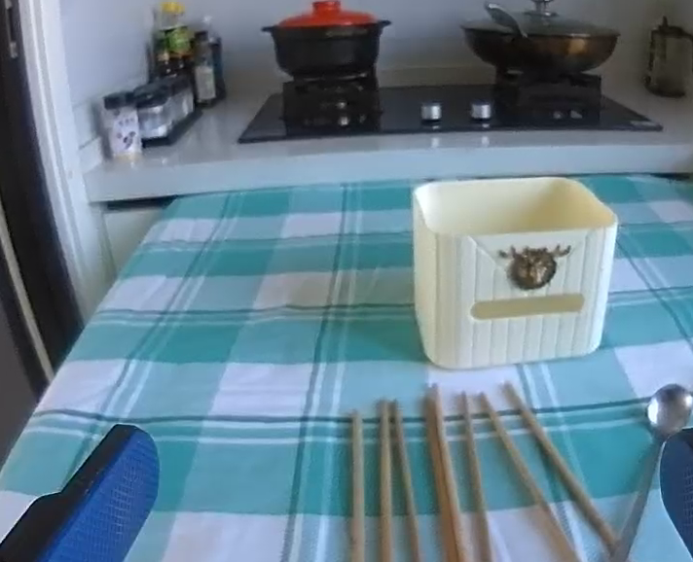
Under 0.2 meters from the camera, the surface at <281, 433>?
No.
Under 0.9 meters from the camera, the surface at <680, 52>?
No.
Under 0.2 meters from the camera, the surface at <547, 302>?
No.
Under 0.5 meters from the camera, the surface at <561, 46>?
No.
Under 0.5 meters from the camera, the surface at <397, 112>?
No.
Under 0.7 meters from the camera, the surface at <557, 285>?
Yes.
